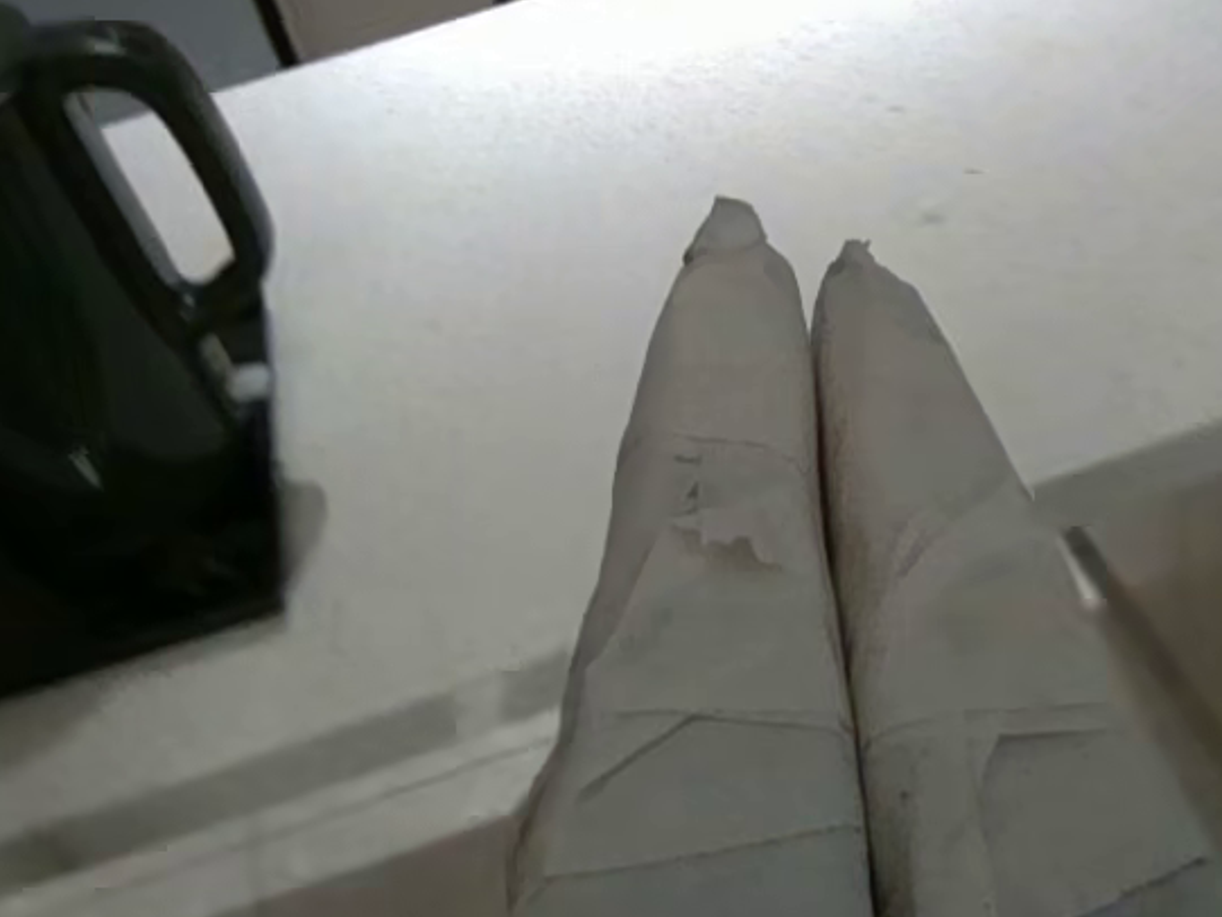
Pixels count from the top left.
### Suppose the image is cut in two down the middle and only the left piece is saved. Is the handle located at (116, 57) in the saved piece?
Yes.

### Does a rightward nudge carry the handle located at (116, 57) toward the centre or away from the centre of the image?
Toward the centre.

